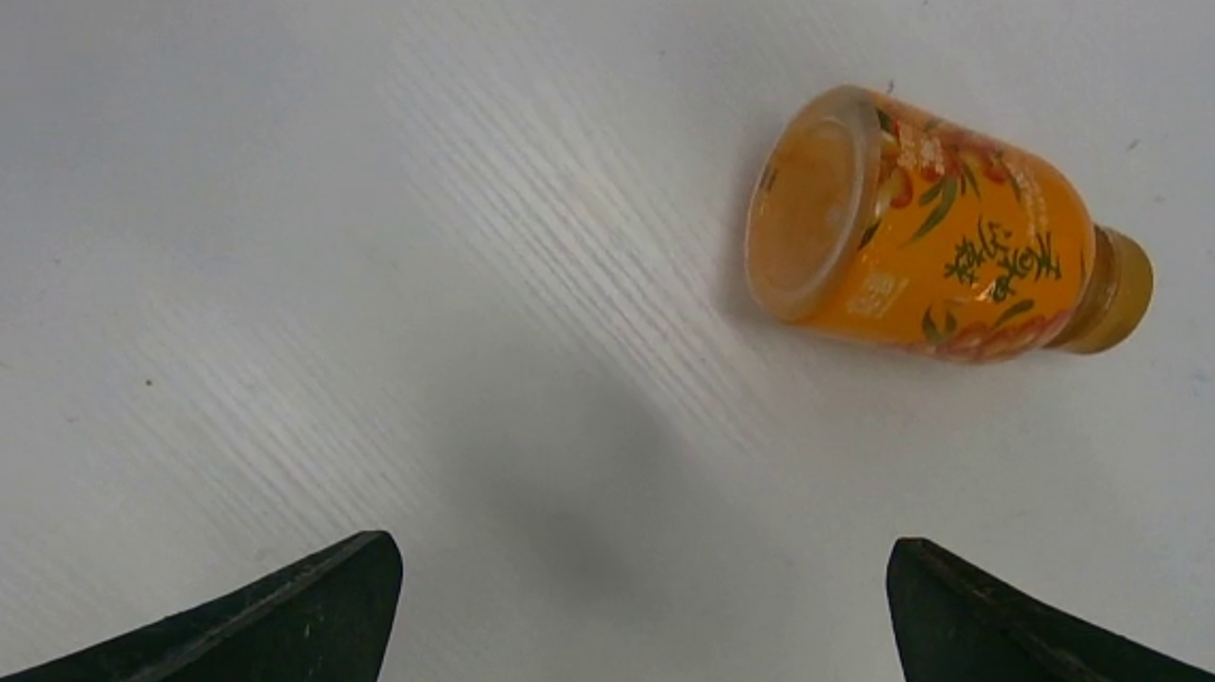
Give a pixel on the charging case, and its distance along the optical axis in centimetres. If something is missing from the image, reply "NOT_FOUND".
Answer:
NOT_FOUND
Could you tell me the width of the orange bottle located at x=928, y=233? If something is missing from the image, reply "NOT_FOUND".
Answer:
5.8 cm
